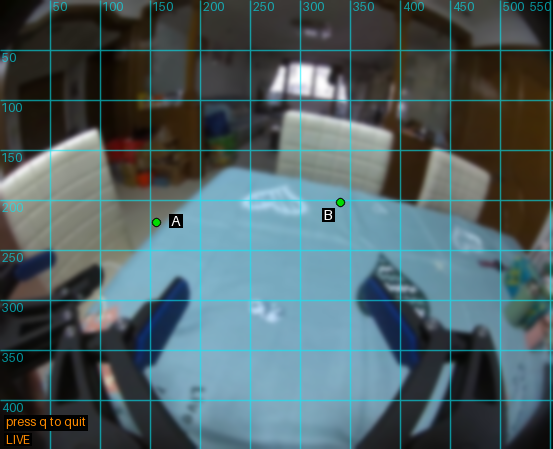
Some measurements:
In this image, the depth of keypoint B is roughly 55 centimeters.
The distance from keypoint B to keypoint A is 157 centimeters.
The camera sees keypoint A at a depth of 159 centimeters.
